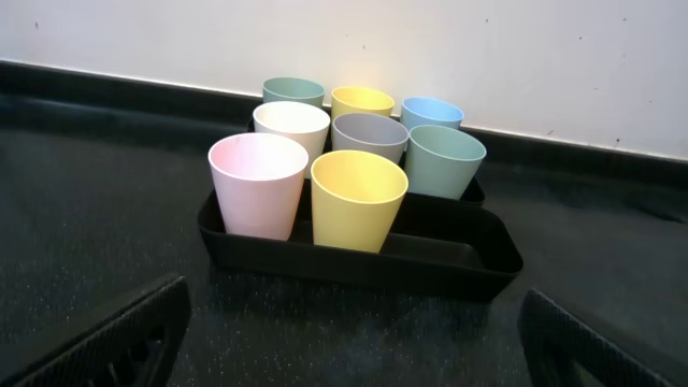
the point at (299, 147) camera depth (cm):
30.2
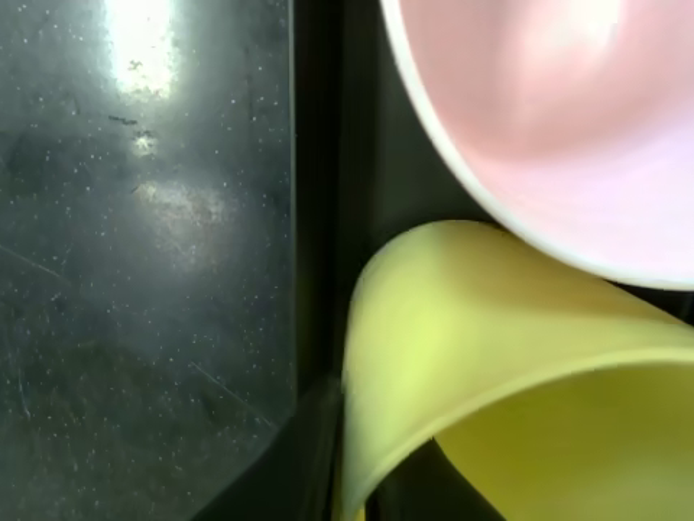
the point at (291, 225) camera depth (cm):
14.3
